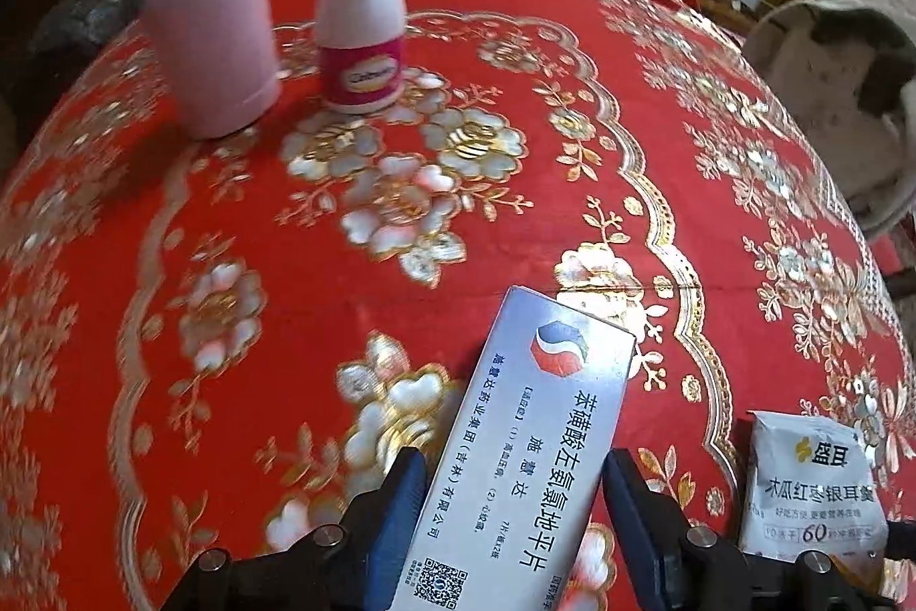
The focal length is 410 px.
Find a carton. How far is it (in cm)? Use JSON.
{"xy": [506, 512], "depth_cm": 10.6}
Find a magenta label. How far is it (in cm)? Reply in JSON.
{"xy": [365, 74], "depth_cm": 16.3}
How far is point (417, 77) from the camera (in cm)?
20.9
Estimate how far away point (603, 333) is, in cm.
13.3
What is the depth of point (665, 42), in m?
0.309
